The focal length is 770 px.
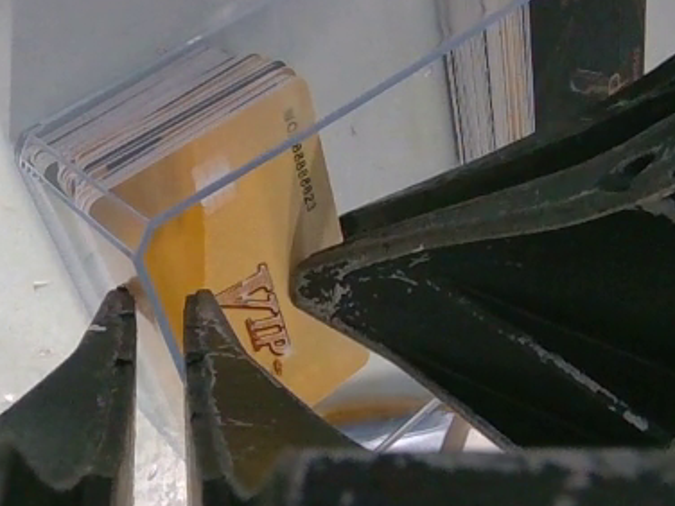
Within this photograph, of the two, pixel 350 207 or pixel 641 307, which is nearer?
pixel 641 307

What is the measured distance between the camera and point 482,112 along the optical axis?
0.831ft

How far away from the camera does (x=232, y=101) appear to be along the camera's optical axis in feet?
0.52

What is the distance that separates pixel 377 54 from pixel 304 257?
8.1 centimetres

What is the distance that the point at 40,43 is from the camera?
16.0cm

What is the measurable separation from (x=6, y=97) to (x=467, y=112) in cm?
15.0

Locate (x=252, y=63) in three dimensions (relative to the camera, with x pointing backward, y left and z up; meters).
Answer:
(-0.168, 0.019, 0.042)

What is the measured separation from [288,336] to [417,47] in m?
0.11

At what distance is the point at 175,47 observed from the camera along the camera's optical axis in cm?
18.4

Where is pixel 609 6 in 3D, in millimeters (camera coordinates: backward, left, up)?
(-241, -77, 72)

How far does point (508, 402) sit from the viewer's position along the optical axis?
16.3cm

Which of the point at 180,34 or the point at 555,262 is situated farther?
the point at 180,34

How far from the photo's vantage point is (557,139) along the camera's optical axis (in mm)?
161

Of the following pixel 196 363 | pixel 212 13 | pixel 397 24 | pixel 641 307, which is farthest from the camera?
pixel 397 24

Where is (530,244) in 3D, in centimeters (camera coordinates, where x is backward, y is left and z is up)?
(-14.8, -3.3, 0.2)

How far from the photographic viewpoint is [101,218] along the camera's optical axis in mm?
144

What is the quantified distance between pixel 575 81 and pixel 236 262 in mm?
131

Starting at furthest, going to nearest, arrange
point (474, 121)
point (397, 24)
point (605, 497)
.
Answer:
point (474, 121)
point (397, 24)
point (605, 497)

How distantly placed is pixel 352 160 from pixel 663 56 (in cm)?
16.7

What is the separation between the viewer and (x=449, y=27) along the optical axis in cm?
24.8

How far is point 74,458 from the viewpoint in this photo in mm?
71

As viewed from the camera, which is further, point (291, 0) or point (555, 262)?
point (291, 0)

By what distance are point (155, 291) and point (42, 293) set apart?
4.8 cm
